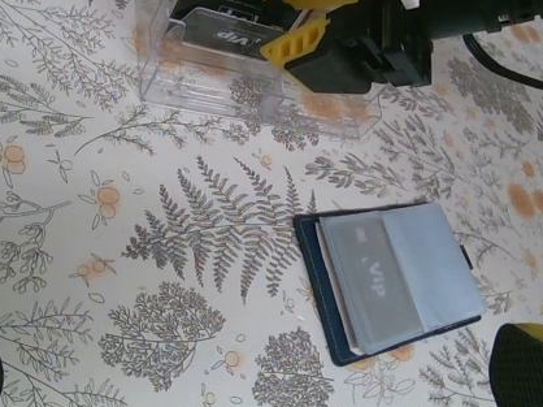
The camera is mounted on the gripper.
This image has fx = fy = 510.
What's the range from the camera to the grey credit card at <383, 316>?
35.5 centimetres
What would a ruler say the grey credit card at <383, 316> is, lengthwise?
9.4 centimetres
